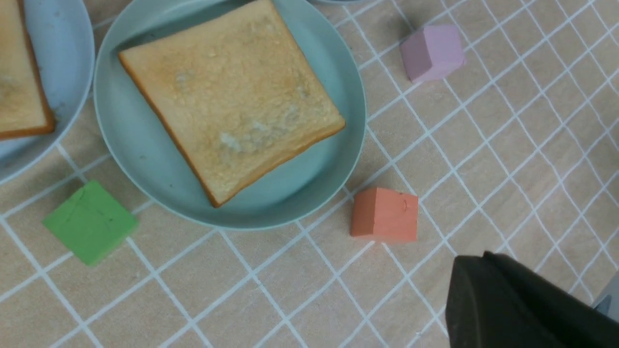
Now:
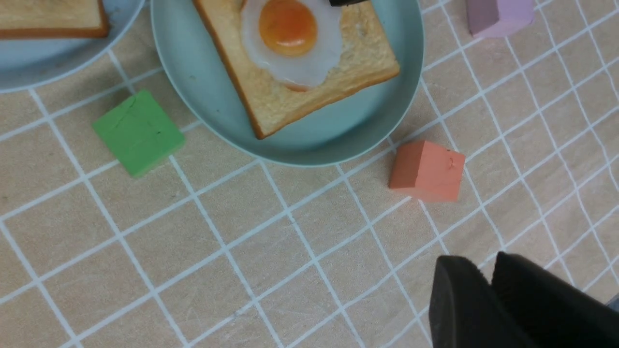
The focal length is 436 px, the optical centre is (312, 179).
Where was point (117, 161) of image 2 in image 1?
[71, 253]
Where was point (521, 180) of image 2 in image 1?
[479, 209]
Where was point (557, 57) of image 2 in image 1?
[496, 89]
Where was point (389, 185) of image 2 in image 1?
[350, 234]
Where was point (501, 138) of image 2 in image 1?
[453, 172]
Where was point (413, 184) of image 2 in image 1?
[371, 231]
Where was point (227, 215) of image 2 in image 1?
[191, 288]
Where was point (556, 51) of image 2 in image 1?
[493, 84]
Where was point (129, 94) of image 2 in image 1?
[81, 183]
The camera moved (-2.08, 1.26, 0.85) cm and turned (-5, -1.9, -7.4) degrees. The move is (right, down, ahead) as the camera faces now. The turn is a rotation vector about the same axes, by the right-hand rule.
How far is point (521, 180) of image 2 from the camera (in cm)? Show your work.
Same point in image 1: (479, 209)
Lens distortion: small
Corrected for the turn = (479, 209) rotated by (5, 1.9, 7.4) degrees = (492, 194)
Parallax in x = 492 - 521 = -29 px
Pixels from centre = 492 - 312 = 180 px
Depth = (focal length × move right - pixels from centre × move ahead) / parallax = (436 × (-2.08) - 180 × 0.85) / (-29) = (-906.88 - 153) / (-29) = -1059.88 / (-29) = 36.5 cm
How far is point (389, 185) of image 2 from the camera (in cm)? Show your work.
Same point in image 1: (350, 234)
Lens distortion: small
Corrected for the turn = (350, 234) rotated by (5, 1.9, 7.4) degrees = (359, 201)
Parallax in x = 359 - 389 = -30 px
Pixels from centre = 359 - 312 = 47 px
Depth = (focal length × move right - pixels from centre × move ahead) / parallax = (436 × (-2.08) - 47 × 0.85) / (-30) = (-906.88 - 39.95) / (-30) = -946.83 / (-30) = 31.6 cm
